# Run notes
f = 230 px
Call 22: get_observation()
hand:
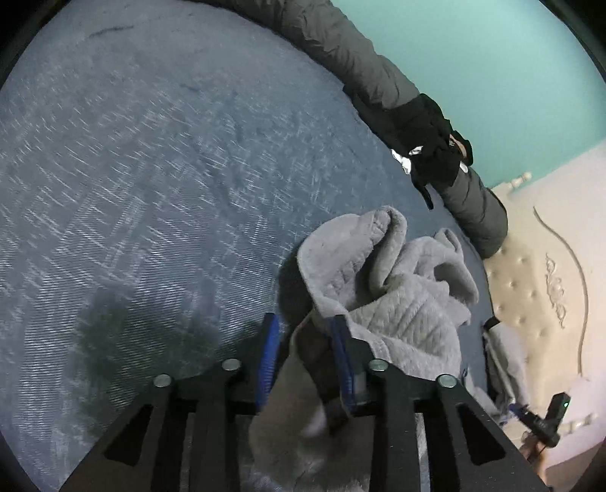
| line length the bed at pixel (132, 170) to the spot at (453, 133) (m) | 1.000 |
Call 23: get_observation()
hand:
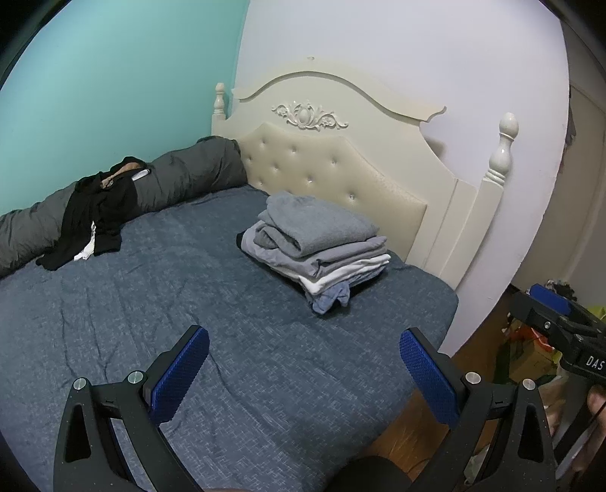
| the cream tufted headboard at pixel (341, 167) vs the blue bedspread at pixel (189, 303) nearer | blue bedspread |
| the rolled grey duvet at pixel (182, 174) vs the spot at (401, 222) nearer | spot at (401, 222) |
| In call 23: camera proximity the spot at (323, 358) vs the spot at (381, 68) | spot at (323, 358) |
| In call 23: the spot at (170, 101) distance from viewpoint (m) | 0.915 |
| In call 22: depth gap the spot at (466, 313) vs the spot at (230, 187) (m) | 0.096 |
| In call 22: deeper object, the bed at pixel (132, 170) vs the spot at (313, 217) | spot at (313, 217) |
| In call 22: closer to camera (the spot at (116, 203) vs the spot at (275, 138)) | spot at (116, 203) |
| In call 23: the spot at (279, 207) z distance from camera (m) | 0.558 |
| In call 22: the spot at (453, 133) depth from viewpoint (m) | 0.683 |
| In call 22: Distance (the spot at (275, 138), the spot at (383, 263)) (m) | 0.172 |
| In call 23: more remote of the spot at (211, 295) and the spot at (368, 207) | spot at (368, 207) |
